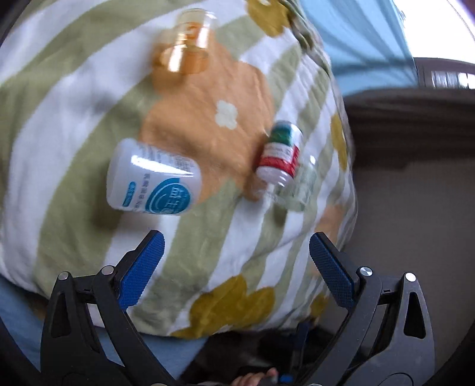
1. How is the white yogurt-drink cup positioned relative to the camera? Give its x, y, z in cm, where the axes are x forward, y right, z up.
(12.3, -6.1, 0.4)
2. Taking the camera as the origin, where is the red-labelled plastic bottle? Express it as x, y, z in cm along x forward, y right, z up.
(26.4, 6.4, 4.2)
